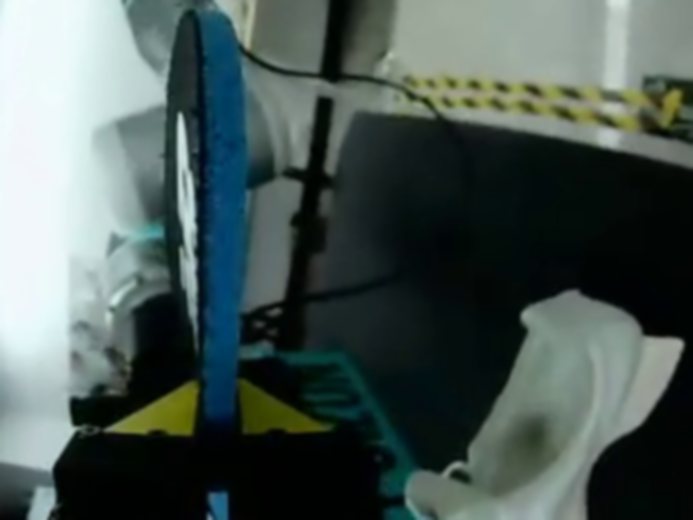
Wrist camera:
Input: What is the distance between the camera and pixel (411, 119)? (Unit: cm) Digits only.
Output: 66.6
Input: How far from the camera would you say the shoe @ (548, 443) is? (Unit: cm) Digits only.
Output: 30.9
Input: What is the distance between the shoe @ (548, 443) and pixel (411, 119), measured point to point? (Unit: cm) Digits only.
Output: 48.7
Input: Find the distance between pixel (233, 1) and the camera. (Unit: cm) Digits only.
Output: 256.3
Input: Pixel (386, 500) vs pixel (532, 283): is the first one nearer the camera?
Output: No
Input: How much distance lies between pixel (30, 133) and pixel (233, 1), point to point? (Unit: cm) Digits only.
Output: 159.8
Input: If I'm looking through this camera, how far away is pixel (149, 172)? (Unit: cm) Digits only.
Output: 35.5
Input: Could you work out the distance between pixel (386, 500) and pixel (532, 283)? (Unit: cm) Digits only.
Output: 27.8
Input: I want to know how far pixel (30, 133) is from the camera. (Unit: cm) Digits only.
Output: 256.1
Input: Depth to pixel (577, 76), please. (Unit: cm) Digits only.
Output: 127.4
